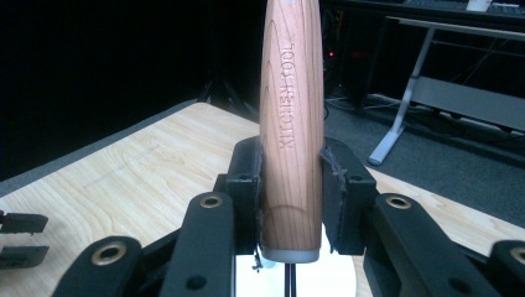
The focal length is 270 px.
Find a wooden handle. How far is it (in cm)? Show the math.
Position in the image: (292, 133)
Opposite edges: (261, 131), (322, 131)
Size in pixels = 322 - 261 = 61 px
Real size ≈ 2.1 cm
Depth = focal length × real size / size in pixels = 270 × 2.1 / 61 = 9.3 cm
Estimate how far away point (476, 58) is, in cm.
133.9
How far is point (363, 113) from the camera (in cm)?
181.4
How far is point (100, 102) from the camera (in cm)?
127.8
